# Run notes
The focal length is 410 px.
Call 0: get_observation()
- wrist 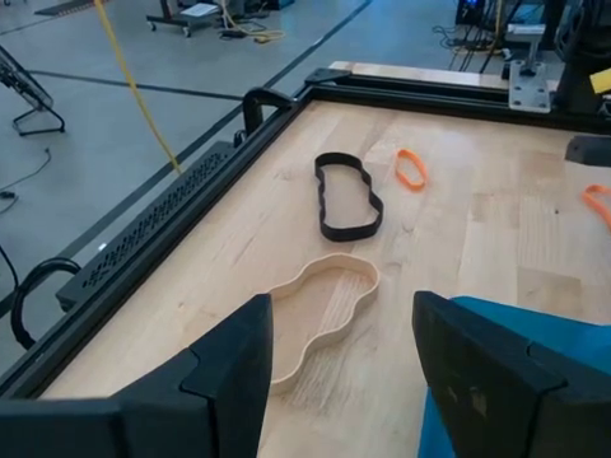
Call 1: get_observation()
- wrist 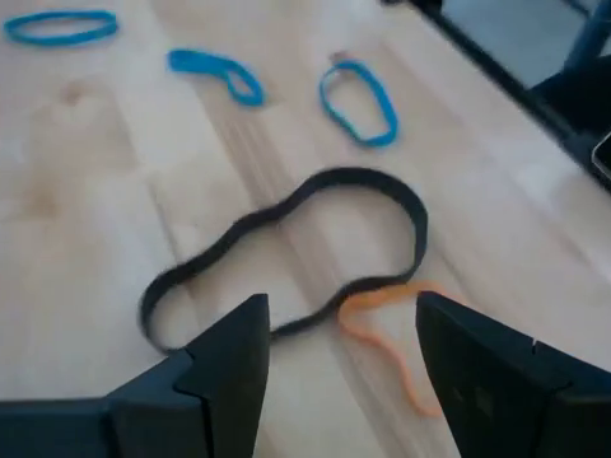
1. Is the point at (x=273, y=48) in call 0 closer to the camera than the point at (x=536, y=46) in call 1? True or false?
false
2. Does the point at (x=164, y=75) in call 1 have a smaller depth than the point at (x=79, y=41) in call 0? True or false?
true
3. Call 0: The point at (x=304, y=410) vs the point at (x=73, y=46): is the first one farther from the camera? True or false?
false
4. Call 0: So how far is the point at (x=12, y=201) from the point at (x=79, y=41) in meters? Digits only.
2.68
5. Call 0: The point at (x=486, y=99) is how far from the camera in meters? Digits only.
0.58
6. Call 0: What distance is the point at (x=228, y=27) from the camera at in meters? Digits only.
3.94
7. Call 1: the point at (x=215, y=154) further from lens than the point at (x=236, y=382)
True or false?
true
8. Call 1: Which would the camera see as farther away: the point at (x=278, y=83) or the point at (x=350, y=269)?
point at (x=278, y=83)
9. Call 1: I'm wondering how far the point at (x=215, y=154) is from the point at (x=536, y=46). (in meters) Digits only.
0.24
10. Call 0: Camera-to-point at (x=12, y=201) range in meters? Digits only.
1.92
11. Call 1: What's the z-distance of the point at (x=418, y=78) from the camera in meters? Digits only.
0.27
